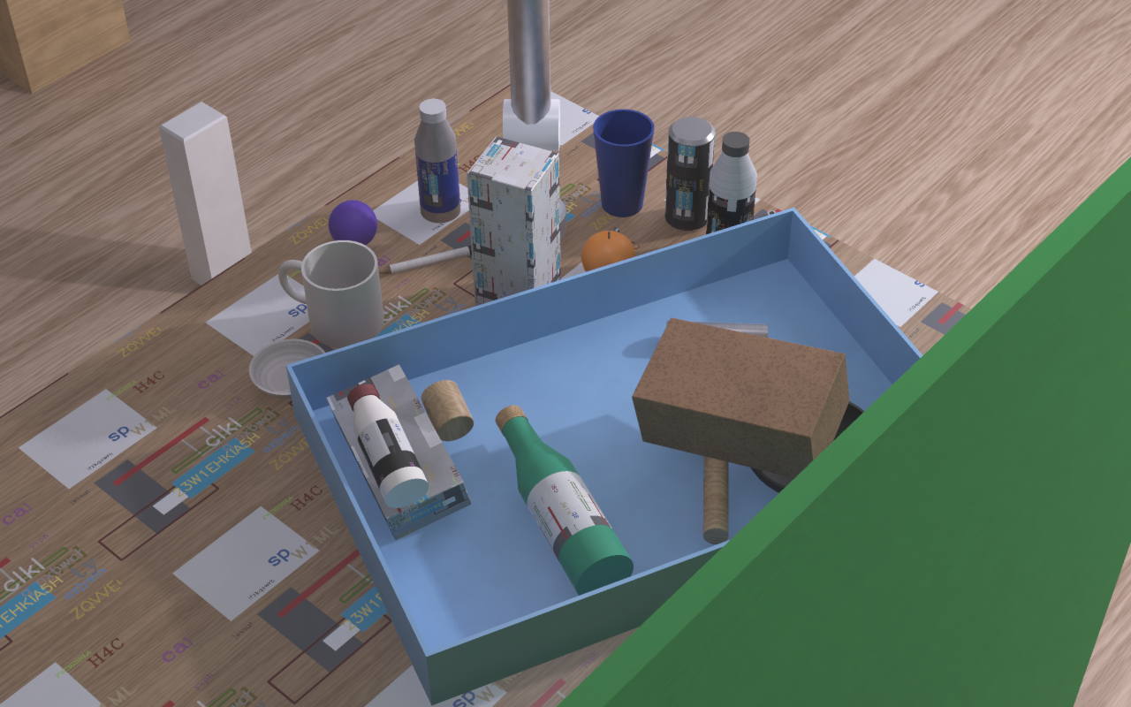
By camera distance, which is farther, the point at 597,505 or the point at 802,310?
the point at 802,310

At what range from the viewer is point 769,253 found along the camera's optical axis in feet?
6.419

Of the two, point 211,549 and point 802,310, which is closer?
point 211,549

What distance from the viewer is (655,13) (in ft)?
13.159

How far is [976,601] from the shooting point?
1.526 metres

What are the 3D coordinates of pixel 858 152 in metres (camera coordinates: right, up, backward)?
(0.622, 0.427, -3.626)

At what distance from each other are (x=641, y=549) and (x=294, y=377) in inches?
15.53

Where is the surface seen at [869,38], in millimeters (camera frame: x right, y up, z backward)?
(700, 725, -3930)

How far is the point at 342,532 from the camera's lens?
169.4cm

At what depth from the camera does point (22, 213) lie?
350.6cm

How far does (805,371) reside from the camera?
166.3 centimetres

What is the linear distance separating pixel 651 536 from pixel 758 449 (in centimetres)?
13.6

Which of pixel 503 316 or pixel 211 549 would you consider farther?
pixel 503 316

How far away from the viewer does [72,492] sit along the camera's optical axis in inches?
68.28

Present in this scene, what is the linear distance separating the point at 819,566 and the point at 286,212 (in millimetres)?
2510

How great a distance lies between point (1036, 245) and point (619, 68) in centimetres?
102.4

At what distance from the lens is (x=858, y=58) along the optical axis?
387.2 cm
